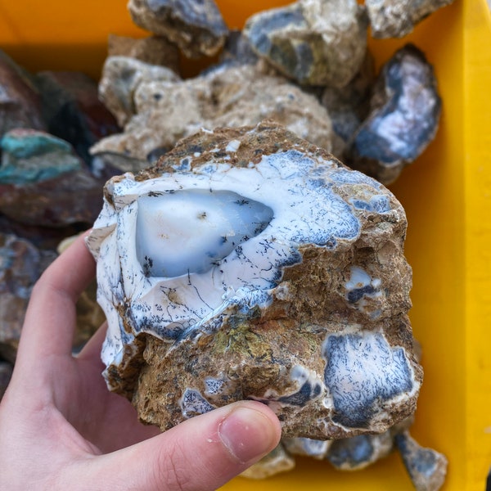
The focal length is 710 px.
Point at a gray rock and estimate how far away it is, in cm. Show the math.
Location: (216, 110)
Opposite edges: (92, 148), (317, 101)
Apparent span = √((317 − 92)² + (148 − 101)²) = 230 px
True span ≈ 11.0 cm
Distance from the camera = focal length × true span / apparent span = 710 × 11.0 / 230 = 34.0 cm
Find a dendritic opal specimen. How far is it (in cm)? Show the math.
Location: (257, 286)
Opposite edges: (105, 204), (421, 374)
Apparent span = √((421 − 105)² + (374 − 204)²) = 359 px
True span ≈ 11.0 cm
Distance from the camera = focal length × true span / apparent span = 710 × 11.0 / 359 = 21.8 cm
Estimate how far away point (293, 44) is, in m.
0.33
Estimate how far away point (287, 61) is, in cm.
33.8
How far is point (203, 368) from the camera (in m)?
0.20
